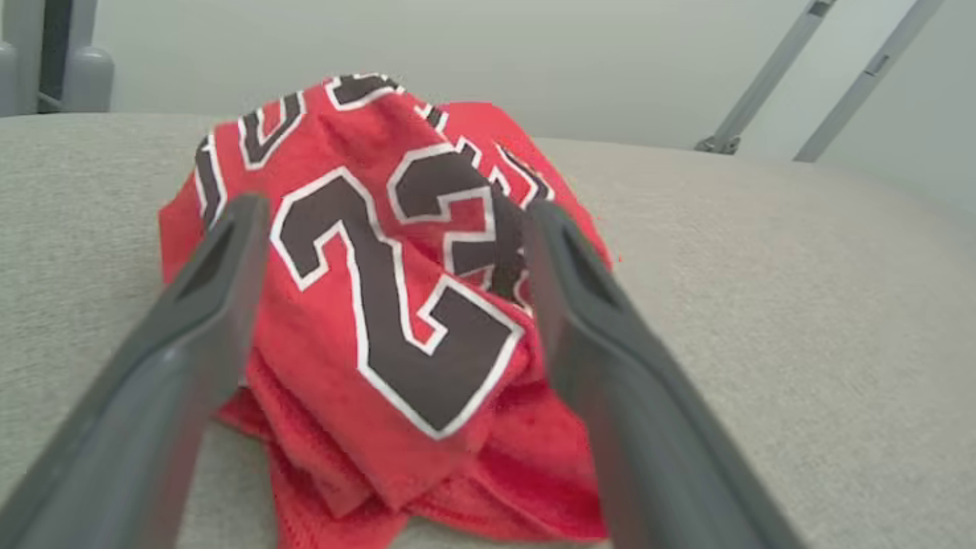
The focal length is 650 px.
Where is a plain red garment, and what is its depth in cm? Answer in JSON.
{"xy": [398, 404], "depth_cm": 16.7}
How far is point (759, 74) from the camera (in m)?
1.154
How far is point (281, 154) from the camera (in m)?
0.199
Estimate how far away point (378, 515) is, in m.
0.185
